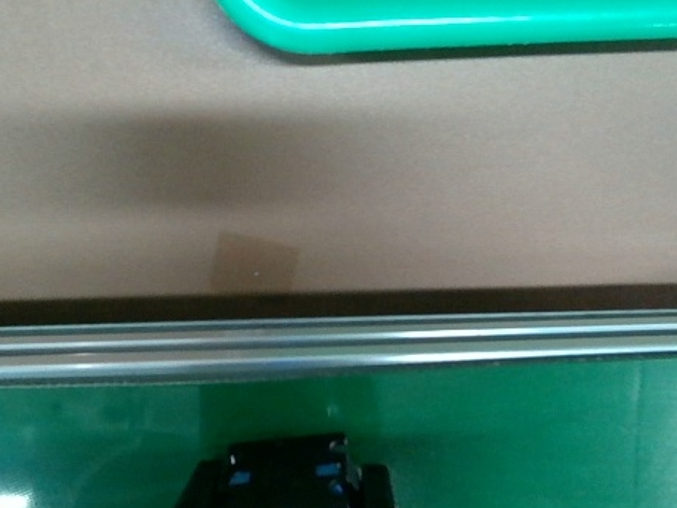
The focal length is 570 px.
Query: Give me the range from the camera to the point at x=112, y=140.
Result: 190 mm.
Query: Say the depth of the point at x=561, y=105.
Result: 196 mm.
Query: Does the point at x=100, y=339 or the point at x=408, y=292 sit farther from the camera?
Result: The point at x=408, y=292.
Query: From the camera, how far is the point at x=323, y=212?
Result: 202 mm.
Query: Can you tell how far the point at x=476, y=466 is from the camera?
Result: 200 mm.
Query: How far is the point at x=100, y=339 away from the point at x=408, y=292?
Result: 110 mm.
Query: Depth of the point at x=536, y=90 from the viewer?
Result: 194 mm.
